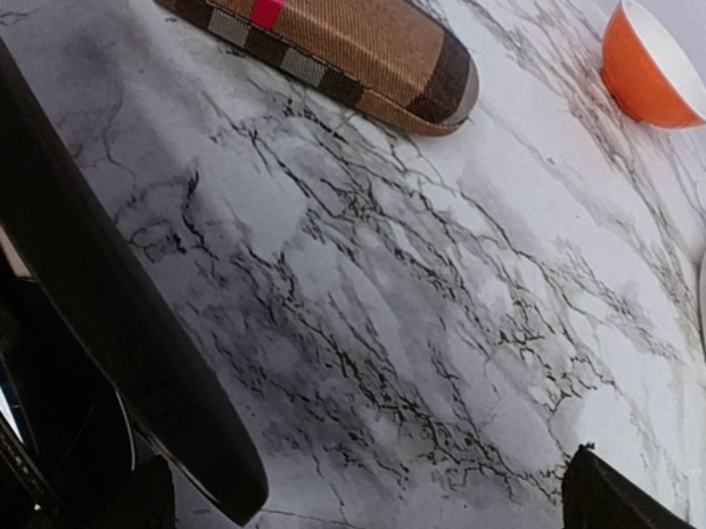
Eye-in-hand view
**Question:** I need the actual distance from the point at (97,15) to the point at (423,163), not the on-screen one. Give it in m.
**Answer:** That's roughly 0.151 metres.

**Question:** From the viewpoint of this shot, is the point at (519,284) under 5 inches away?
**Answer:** Nope

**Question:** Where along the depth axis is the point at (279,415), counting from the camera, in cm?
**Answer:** It's 13.0 centimetres away.

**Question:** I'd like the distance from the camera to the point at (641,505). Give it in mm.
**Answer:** 65 millimetres, roughly.

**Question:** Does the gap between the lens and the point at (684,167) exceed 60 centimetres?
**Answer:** Nope

